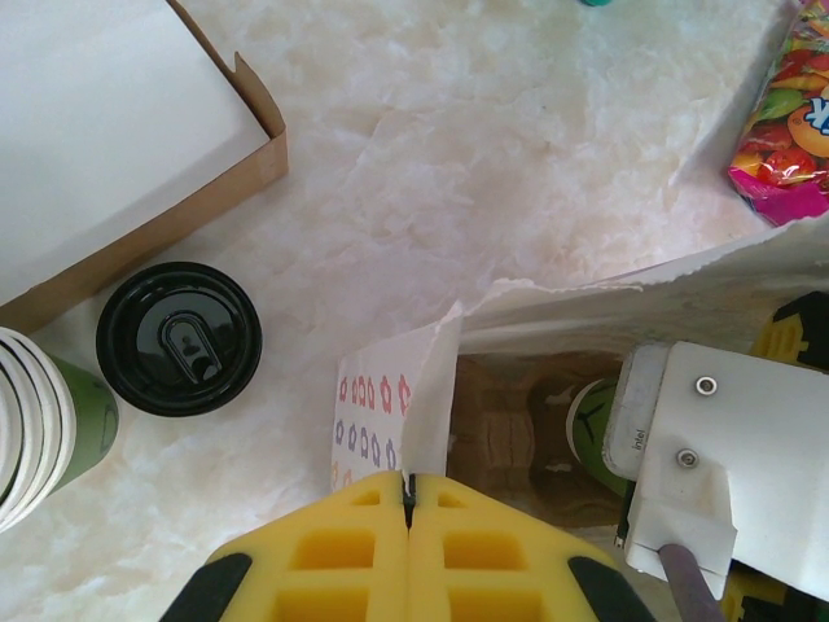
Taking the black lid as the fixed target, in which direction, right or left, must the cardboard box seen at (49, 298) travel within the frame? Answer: right
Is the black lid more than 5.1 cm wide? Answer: yes
